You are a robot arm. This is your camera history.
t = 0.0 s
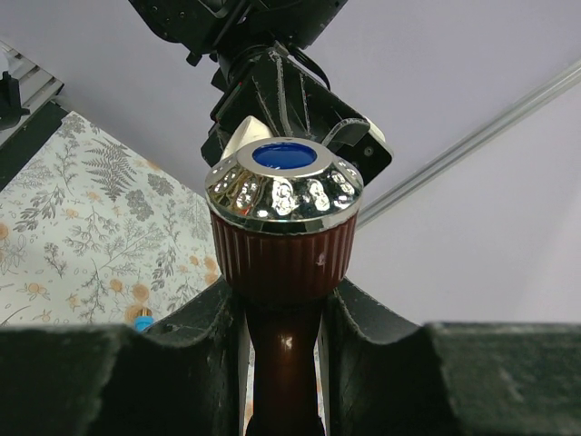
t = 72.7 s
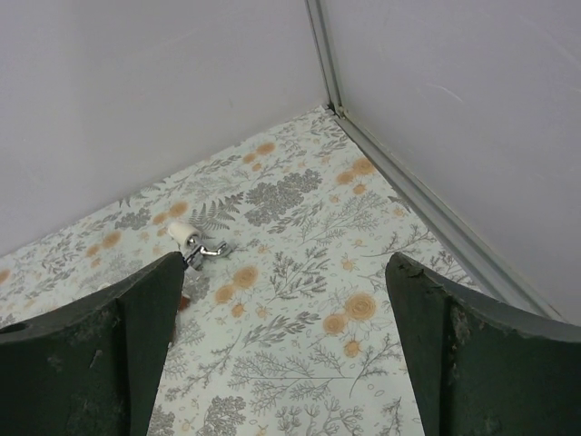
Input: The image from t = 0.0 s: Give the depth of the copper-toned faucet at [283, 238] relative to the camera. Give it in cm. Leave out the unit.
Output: 7.3
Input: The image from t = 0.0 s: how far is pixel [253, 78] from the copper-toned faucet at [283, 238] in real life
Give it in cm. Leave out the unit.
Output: 16.9
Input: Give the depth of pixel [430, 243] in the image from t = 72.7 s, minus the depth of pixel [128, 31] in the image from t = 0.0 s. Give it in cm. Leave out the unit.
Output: -14.4
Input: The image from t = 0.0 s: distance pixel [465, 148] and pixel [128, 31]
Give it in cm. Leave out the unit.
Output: 75.2
